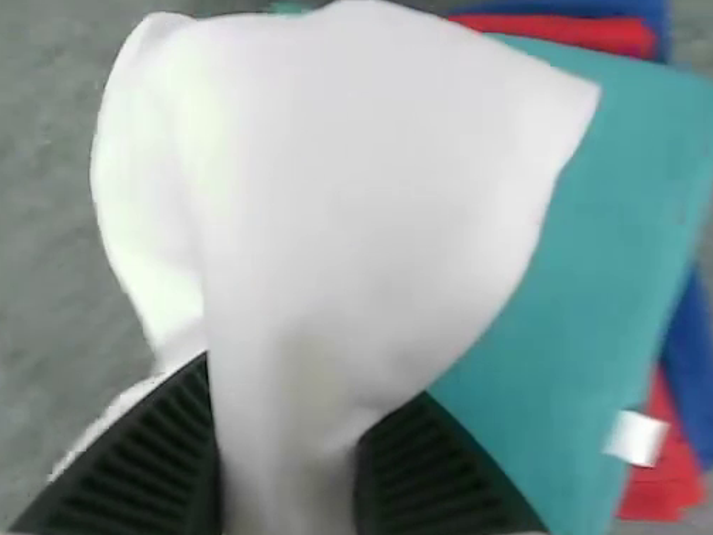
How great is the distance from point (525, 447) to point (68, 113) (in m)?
0.243

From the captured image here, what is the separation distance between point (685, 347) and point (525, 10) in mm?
125

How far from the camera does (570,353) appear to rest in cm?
18.4

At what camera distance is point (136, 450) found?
0.308ft

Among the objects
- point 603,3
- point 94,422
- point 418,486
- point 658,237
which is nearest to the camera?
point 418,486

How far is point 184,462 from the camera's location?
3.71 inches

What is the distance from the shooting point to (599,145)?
0.183 metres

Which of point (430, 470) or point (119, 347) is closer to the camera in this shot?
point (430, 470)

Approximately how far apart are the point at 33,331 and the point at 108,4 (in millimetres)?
154

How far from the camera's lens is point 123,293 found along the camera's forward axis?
0.282m

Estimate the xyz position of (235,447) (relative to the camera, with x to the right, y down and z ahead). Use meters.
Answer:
(-0.021, 0.031, 0.110)

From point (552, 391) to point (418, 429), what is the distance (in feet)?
0.304

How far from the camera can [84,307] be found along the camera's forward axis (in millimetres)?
285

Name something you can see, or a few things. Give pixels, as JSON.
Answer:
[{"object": "white shirt", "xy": [338, 205]}]

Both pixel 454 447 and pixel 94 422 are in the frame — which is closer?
pixel 454 447

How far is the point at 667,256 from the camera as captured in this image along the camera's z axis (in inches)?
7.09

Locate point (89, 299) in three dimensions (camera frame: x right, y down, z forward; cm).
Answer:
(-12.0, 1.4, 28.4)

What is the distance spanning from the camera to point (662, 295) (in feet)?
0.592
